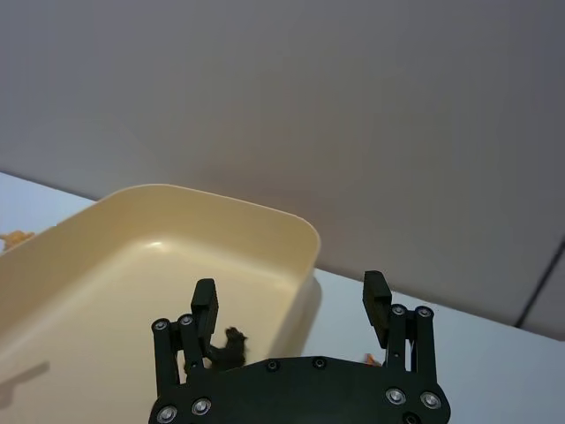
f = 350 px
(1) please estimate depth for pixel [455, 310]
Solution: 14 in
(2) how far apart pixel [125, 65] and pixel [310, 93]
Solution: 8 in
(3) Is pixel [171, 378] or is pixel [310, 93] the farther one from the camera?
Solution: Pixel [310, 93]
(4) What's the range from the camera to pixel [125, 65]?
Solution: 15 in
